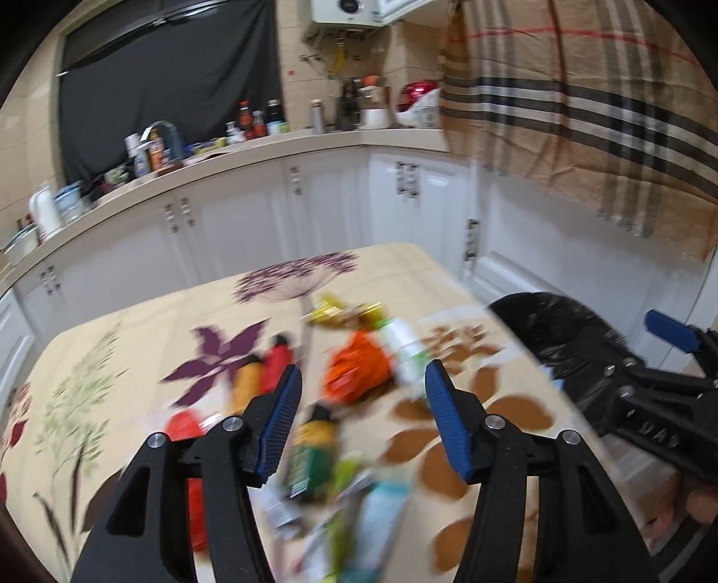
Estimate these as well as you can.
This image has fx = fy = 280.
Who's farther from the camera here, the point at x=154, y=203 or the point at x=340, y=68? Use a full sentence.
Of the two, the point at x=154, y=203 and the point at x=340, y=68, the farther is the point at x=340, y=68.

Distance, the point at x=307, y=263 to the point at x=340, y=68 (centimetres)? A rough figure will do. Reply in plain English.
Straight-line distance, the point at x=307, y=263 to the point at x=340, y=68: 149 centimetres.

is the camera less than 200 centimetres away from the point at x=407, y=191
Yes

Depth estimate for the point at x=428, y=519, please. I need it in centimetres. A rough figure will do. Use a full sentence.
The picture puts the point at x=428, y=519 at a depth of 12 centimetres.

Do you think the point at x=263, y=127 or the point at x=240, y=495 is closer to the camera? Use a full sentence.
Between the point at x=263, y=127 and the point at x=240, y=495, the one closer to the camera is the point at x=240, y=495.

Find the distance between the point at x=307, y=263 and the camera. I need it in centimetres. A rough figure will do. Use a full sentence.
From the lens, the point at x=307, y=263 is about 38 centimetres away.

